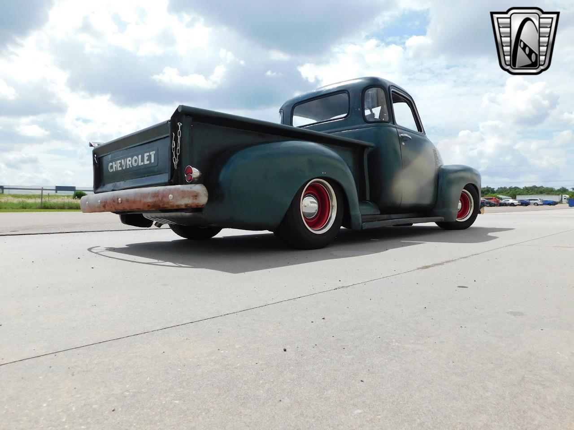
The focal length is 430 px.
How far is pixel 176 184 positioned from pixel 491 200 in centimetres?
5769

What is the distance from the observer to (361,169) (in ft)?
19.1

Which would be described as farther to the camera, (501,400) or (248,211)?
(248,211)

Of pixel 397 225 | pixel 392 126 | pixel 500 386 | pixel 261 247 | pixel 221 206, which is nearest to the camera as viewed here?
pixel 500 386

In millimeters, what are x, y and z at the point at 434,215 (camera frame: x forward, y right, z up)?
(7117, 2448, -11)

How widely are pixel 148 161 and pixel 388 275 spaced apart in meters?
2.68

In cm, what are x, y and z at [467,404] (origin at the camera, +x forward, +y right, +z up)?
(136, 57, -60)

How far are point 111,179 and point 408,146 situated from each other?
13.6ft

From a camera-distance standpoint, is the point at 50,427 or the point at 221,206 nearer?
the point at 50,427

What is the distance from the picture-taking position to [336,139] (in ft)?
17.3

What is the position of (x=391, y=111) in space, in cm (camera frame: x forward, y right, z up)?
(623, 152, 150)

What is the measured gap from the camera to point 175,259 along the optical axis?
419cm

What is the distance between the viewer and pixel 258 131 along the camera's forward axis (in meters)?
4.39

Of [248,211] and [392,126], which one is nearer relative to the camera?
[248,211]

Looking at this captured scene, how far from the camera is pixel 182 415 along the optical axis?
1.28 meters

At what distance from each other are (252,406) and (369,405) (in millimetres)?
366

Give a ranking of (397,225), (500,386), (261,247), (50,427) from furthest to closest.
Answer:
(397,225), (261,247), (500,386), (50,427)

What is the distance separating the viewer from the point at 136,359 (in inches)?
65.9

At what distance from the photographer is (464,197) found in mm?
7918

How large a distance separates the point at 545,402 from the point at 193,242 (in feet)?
15.8

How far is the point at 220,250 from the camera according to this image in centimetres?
489

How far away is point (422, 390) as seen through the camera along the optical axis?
145 cm

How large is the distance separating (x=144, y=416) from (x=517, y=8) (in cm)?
774
